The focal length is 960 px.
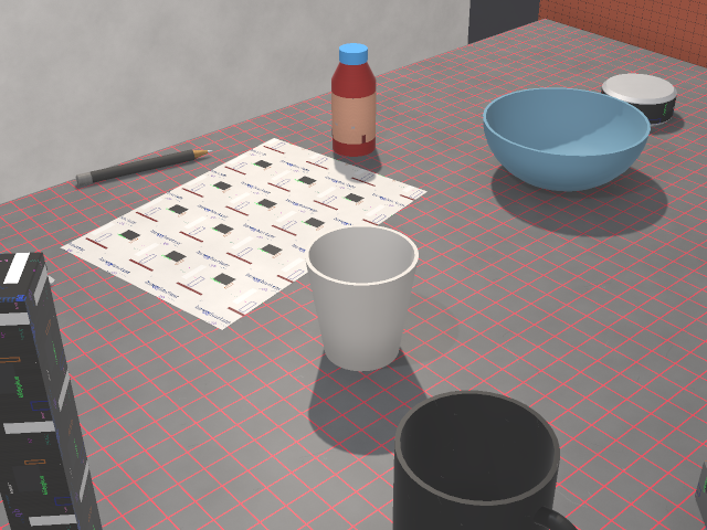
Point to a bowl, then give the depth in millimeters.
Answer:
(567,134), 1047 millimeters

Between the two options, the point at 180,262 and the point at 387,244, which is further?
the point at 180,262

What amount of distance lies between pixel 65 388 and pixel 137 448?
0.155 metres

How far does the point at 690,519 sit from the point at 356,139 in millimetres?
561

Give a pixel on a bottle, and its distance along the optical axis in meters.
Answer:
(354, 103), 1.012 meters

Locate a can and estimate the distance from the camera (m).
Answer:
(644, 95), 1.095 m

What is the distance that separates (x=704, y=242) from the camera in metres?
0.892

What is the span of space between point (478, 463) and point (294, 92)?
2.952 ft

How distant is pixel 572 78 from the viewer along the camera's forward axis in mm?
1230

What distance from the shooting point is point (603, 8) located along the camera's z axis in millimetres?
1346

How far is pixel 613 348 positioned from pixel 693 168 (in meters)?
0.346

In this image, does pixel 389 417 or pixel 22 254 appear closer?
pixel 22 254

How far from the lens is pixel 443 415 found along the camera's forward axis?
0.560m

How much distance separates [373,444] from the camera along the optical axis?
669 mm

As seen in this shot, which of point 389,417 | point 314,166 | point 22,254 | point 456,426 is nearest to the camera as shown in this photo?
point 22,254

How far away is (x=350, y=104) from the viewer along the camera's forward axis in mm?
1013

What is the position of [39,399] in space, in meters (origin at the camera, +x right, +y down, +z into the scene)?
(-0.159, 0.068, 0.486)

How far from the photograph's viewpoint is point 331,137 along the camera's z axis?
3.569 ft

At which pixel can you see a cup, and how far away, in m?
(361, 308), 0.693 m

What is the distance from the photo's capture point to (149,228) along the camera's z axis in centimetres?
92.0

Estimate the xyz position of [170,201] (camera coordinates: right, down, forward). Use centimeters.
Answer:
(-18.4, -6.4, 96.4)
